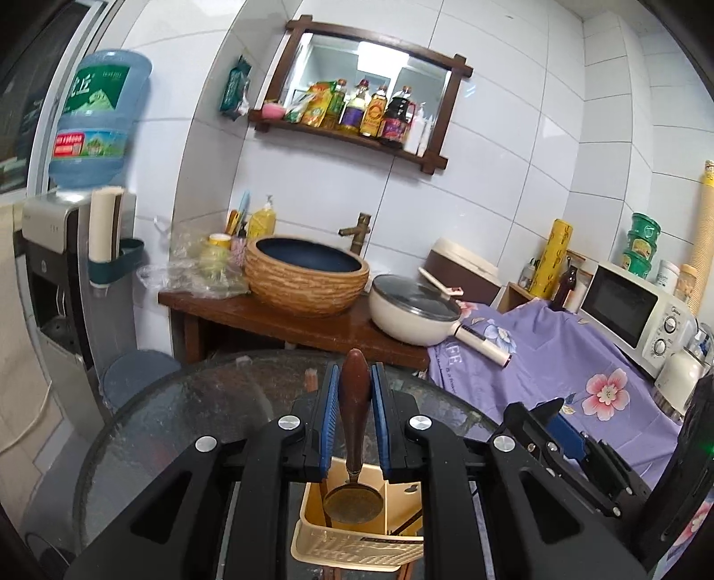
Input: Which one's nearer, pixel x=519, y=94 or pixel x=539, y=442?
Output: pixel x=539, y=442
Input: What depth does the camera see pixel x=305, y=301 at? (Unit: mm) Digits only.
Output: 700
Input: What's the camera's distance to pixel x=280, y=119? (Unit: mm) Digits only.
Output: 800
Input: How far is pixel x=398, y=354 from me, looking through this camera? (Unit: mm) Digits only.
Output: 714
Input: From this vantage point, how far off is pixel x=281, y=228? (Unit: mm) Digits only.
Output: 1035
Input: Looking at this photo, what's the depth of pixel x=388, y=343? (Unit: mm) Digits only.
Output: 751
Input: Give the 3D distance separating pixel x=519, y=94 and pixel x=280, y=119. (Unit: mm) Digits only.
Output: 1051
